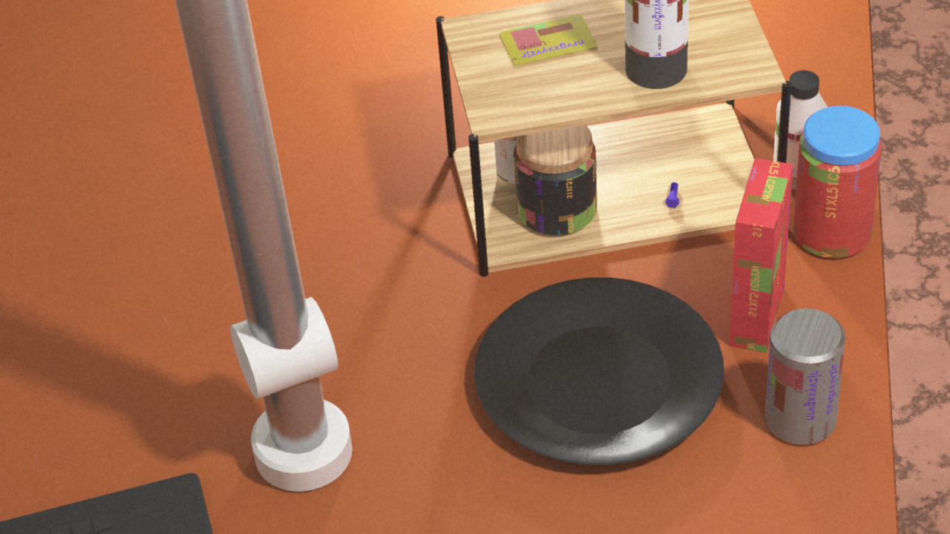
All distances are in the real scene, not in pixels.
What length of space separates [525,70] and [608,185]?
0.196m

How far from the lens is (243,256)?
1.715 metres

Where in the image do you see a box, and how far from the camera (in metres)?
(760, 254), 1.889 metres

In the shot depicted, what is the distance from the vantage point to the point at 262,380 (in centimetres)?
178.5

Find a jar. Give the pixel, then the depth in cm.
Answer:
[836,182], 198.2 cm

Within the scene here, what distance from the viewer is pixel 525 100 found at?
197.6cm

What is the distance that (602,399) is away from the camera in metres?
1.948

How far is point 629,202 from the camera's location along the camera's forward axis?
83.63 inches

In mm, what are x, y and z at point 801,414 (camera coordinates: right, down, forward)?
(295, 133, 1865)

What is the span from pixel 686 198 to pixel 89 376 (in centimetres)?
63.0

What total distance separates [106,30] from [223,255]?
411mm

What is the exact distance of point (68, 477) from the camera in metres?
1.925

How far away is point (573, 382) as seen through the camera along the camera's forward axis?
6.447 feet

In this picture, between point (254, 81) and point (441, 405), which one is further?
point (441, 405)

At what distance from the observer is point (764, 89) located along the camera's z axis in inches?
77.55

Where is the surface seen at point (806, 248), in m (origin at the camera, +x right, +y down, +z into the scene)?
(0.332, -0.018, 2.065)

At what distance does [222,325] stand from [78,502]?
0.252 m

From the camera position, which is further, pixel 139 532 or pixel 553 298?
pixel 553 298
